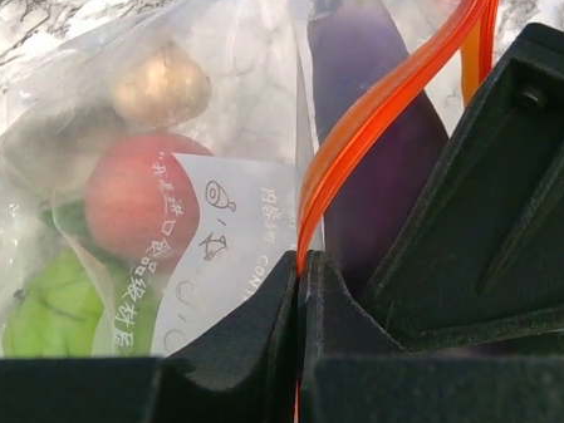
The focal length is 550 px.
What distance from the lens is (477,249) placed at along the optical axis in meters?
0.121

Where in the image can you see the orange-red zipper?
[385, 99]

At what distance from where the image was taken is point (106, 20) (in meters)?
0.329

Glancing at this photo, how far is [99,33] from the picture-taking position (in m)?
0.327

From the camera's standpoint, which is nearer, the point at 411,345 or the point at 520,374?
the point at 520,374

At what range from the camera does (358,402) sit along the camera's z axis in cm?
3.2

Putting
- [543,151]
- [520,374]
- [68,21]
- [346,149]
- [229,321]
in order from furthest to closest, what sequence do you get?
[68,21]
[346,149]
[543,151]
[229,321]
[520,374]

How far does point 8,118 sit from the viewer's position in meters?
0.301

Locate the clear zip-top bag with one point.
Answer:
(210, 201)

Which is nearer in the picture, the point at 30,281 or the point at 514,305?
the point at 514,305

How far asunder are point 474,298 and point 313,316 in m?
0.044

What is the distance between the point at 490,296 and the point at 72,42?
0.286 metres

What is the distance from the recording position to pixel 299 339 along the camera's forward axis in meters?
0.086

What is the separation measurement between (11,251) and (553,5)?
57.7cm

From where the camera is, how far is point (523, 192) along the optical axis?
0.117 meters

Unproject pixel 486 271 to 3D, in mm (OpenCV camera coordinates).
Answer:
(46, 13, 117)

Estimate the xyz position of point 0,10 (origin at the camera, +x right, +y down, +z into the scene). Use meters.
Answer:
(-0.151, -0.108, 0.303)

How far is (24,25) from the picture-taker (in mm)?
308

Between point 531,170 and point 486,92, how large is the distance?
0.020 meters

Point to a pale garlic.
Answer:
(160, 85)
